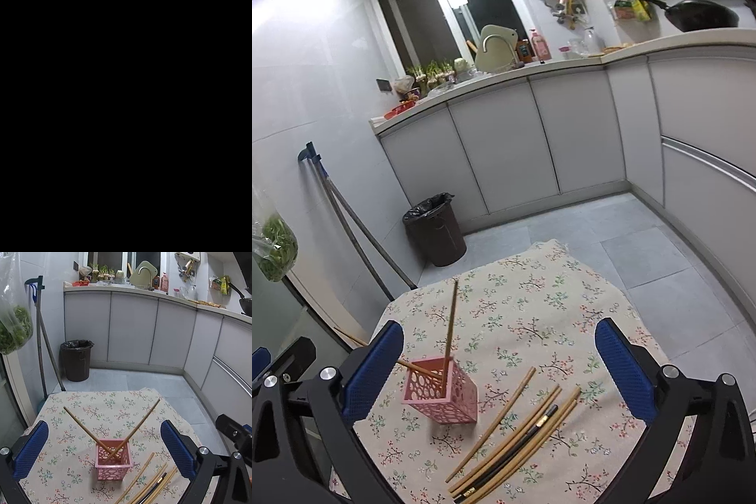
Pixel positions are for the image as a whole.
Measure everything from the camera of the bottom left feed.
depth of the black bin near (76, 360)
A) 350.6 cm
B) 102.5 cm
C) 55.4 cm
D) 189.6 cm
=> B
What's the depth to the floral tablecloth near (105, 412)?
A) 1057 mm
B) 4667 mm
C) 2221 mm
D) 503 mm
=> D
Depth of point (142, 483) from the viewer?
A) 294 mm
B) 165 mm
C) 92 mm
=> A
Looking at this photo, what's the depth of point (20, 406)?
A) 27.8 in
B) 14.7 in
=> B
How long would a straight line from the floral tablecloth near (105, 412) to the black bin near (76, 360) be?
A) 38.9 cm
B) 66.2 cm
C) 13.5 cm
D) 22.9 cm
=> B
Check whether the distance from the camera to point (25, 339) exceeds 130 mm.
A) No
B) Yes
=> B
